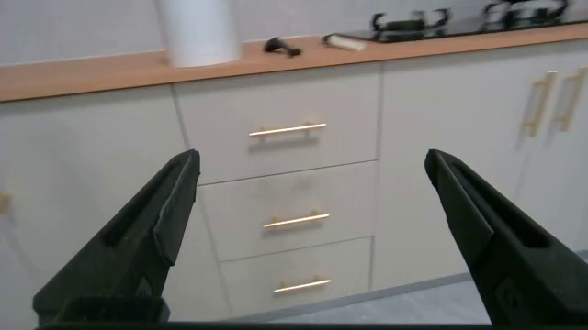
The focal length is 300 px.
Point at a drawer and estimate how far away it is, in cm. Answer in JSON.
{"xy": [327, 95], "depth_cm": 63.1}
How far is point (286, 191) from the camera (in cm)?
71.5
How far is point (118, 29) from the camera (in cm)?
99.5
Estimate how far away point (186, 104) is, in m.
0.577
